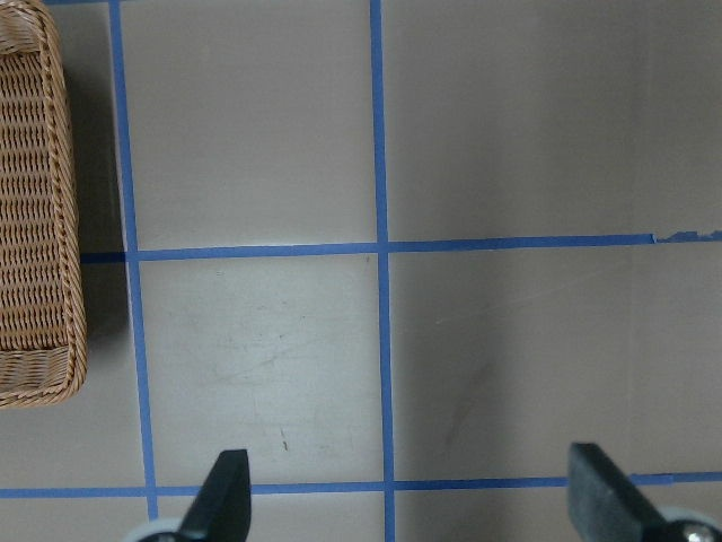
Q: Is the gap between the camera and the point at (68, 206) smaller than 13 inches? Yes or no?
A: no
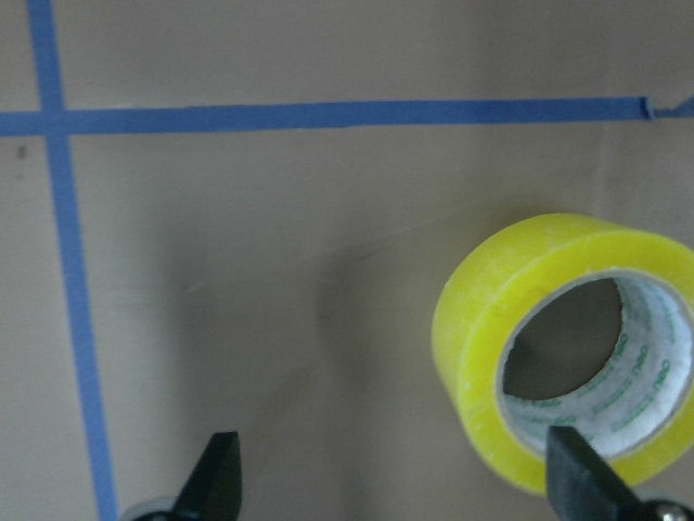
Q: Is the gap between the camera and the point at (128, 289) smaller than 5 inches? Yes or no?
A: no
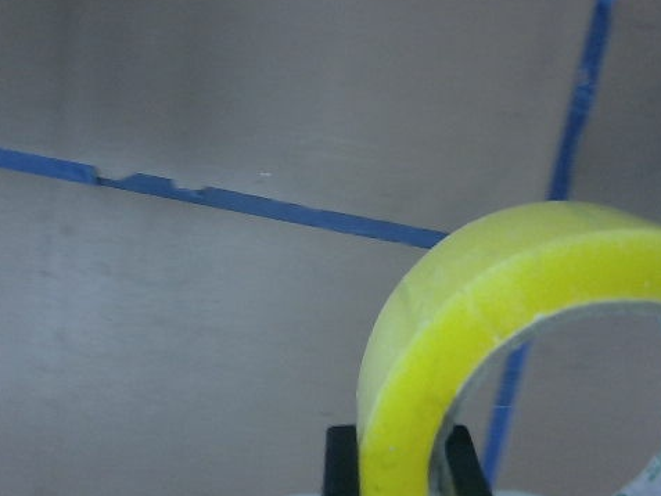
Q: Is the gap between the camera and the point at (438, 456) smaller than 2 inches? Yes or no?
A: no
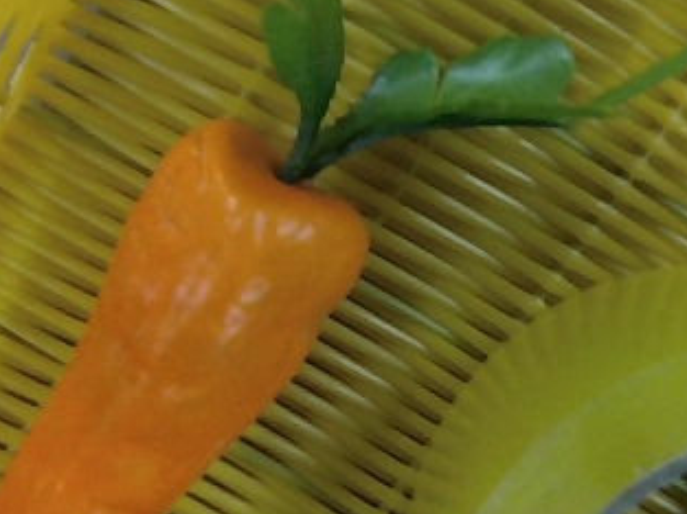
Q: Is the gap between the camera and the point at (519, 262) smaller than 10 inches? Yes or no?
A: yes
